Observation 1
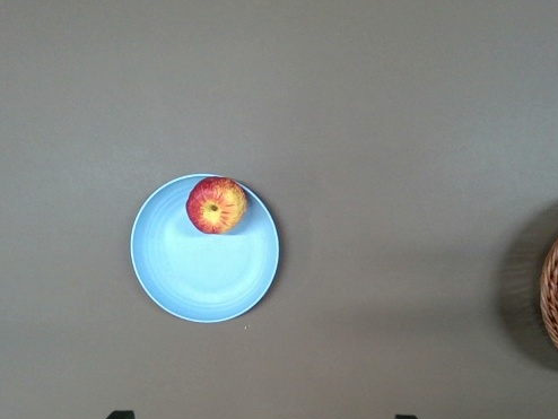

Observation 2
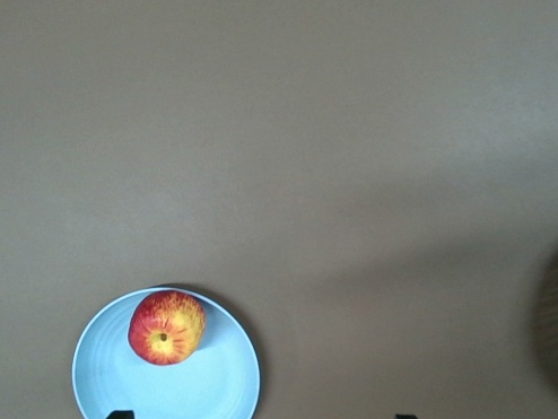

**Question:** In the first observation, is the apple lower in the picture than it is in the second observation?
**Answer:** No

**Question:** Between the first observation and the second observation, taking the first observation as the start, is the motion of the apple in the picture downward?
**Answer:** Yes

